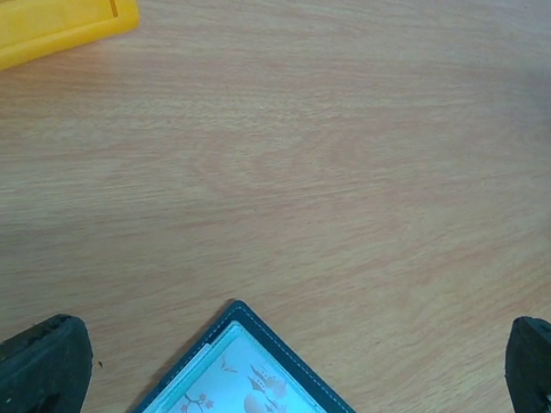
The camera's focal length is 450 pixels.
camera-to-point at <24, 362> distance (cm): 7.7
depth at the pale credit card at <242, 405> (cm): 21.6
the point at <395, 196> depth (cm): 33.4
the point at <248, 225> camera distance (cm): 27.2
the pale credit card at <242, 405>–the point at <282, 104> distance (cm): 20.6
